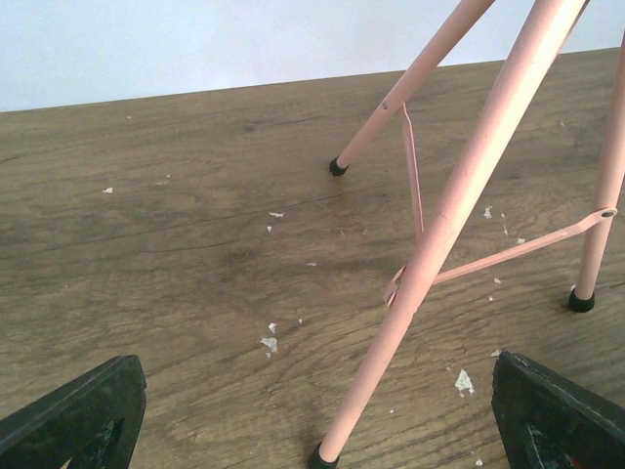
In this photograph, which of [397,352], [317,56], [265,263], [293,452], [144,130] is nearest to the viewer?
[293,452]

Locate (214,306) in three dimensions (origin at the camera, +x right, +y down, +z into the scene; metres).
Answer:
(-0.091, 0.061, 0.341)

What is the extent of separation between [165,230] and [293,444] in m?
0.234

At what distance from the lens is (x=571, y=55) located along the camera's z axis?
64.6 cm

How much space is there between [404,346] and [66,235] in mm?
340

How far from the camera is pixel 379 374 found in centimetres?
21.2

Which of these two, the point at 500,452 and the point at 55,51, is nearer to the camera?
the point at 500,452

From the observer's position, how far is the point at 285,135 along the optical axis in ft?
1.579

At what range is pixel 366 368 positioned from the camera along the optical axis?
0.211 meters

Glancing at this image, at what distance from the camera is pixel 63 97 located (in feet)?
1.591

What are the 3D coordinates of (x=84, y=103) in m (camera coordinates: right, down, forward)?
(-0.304, -0.177, 0.497)

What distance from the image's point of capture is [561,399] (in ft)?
0.226

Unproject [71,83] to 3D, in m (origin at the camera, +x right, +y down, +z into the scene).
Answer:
(-0.307, -0.194, 0.475)

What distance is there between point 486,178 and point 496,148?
13 mm

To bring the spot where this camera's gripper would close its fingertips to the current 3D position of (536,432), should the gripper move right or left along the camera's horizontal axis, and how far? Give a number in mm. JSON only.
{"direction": "right", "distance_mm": 46}

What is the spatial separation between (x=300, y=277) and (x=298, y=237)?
46 mm

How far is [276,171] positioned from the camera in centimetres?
44.3

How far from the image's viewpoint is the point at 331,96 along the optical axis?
0.537 m

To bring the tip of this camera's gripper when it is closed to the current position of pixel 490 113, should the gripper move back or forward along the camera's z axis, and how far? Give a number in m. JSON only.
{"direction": "forward", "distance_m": 0.052}

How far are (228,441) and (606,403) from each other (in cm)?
27.1

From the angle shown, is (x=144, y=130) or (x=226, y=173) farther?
(x=144, y=130)

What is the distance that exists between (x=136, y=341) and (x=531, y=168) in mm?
479

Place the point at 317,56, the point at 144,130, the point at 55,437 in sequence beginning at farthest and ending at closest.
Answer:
1. the point at 317,56
2. the point at 144,130
3. the point at 55,437

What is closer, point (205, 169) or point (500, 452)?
point (500, 452)

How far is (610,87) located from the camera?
59.4 centimetres

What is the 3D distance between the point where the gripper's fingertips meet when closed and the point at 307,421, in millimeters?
222

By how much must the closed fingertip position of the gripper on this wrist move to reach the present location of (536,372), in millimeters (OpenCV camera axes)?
(45, -7, -17)
